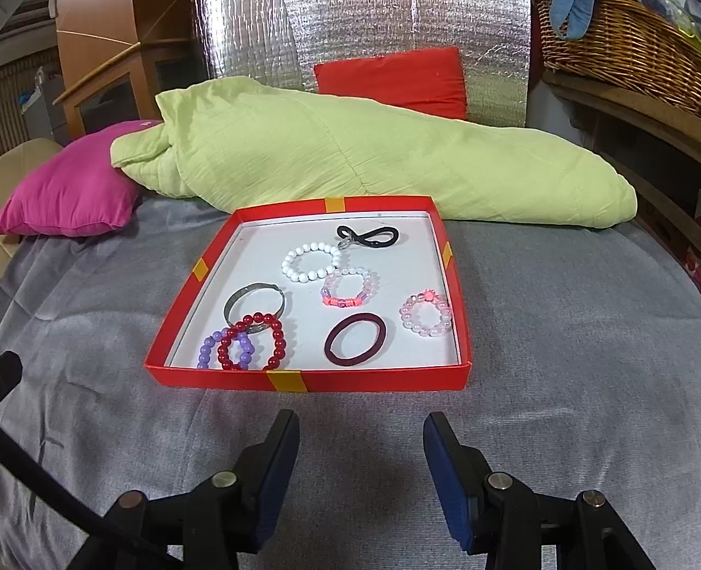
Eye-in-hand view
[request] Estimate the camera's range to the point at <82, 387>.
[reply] The estimated depth of the point at <82, 387> from the camera is 0.251 m.
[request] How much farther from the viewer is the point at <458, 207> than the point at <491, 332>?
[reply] The range offset of the point at <458, 207> beyond the point at <491, 332> is 0.142 m.
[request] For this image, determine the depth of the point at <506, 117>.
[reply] The point at <506, 117> has a depth from the camera of 0.805 m.
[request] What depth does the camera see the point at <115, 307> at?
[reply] The photo places the point at <115, 307> at a depth of 0.352 m.
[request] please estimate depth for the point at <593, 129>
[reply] The scene depth at the point at <593, 129> is 0.747 m.
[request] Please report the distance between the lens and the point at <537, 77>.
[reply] The point at <537, 77> sits 0.741 m from the camera.
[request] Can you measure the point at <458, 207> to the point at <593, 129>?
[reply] The actual distance between the point at <458, 207> and the point at <593, 129> is close to 0.828 m.
